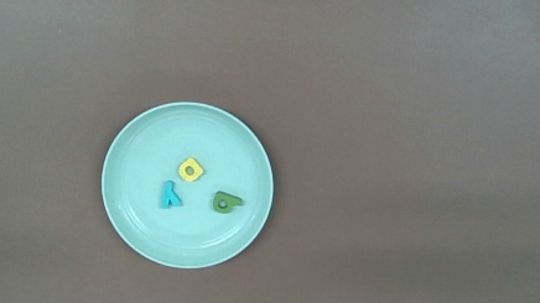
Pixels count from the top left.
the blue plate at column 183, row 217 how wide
Something like 199 mm.
